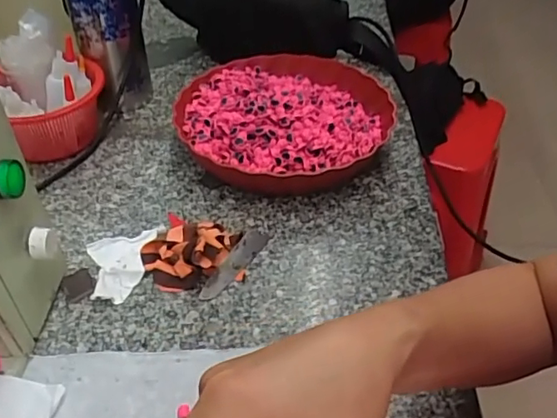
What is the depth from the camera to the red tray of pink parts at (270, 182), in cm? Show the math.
Edge pixels: (172, 121), (395, 121)
True span across the line of sight ≈ 25.7 cm
Span in the image = 395 - 172 = 223 px
Focal length ≈ 560 px
Depth = focal length · true span / span in the image = 560 · 25.7 / 223 = 64.5 cm
